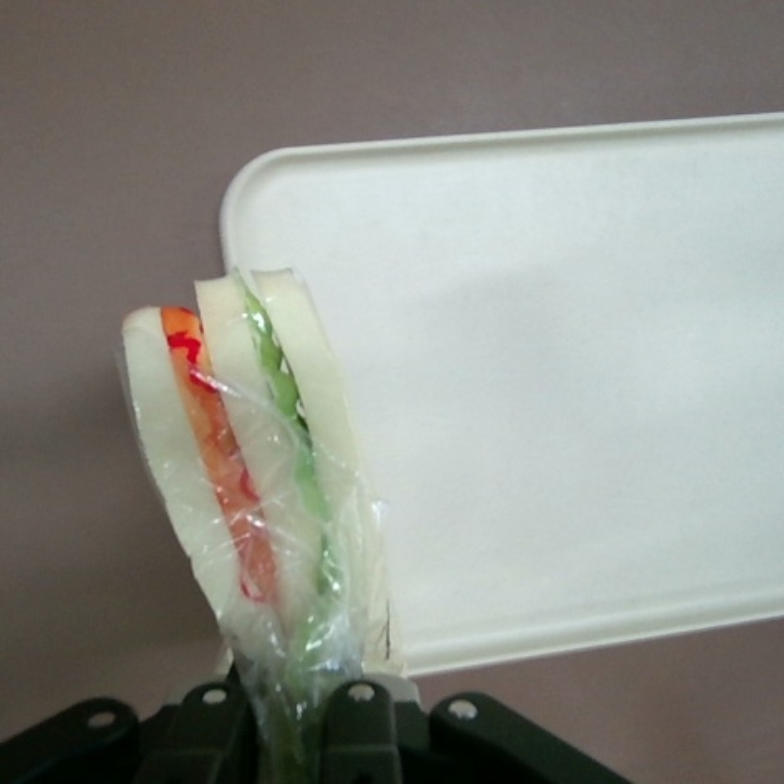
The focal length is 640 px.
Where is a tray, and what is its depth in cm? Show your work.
Position in the image: (635, 370)
Opposite edges: (565, 130), (603, 644)
Apparent size = √((603 − 565)² + (644 − 130)²) = 515 px
True size ≈ 27.4 cm
Distance from the camera = focal length × true size ÷ apparent size = 640 × 27.4 ÷ 515 = 34.1 cm
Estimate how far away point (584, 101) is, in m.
0.31
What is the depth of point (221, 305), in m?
0.16
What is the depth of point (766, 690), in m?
0.38
